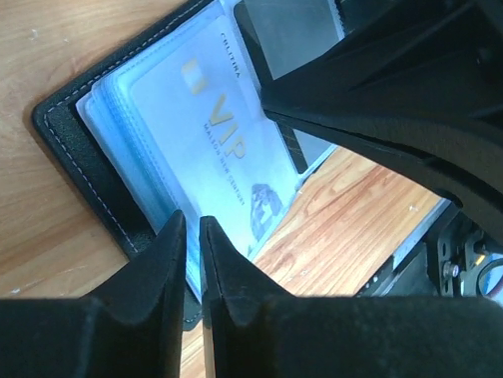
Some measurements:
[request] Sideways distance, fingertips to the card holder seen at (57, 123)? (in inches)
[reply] I'd say 1.6 inches left.
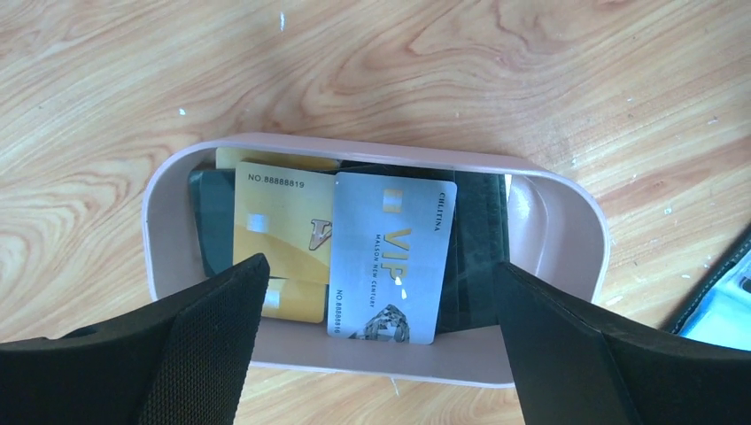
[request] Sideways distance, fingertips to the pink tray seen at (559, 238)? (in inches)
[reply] I'd say 3.5 inches right.
